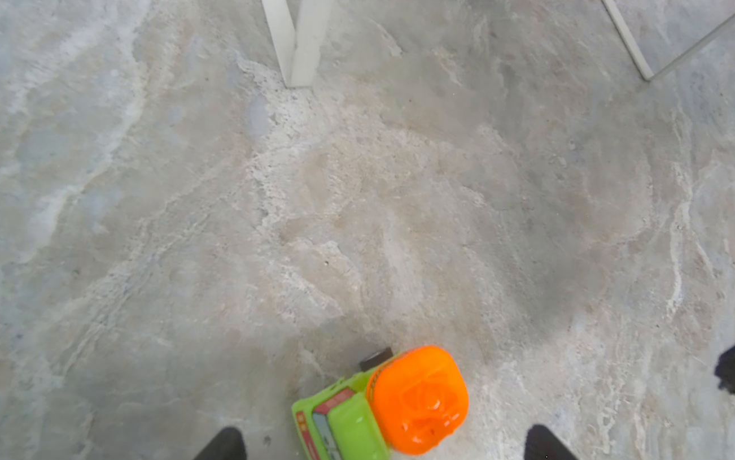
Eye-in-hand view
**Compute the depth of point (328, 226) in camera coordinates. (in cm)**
16.1 centimeters.

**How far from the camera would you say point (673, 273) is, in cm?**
22.5 centimeters.

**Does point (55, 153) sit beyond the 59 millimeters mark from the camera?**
Yes.

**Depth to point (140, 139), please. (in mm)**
148 millimeters.

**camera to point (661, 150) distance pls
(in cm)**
26.5 centimeters.

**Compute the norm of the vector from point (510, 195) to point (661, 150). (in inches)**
6.1 inches.

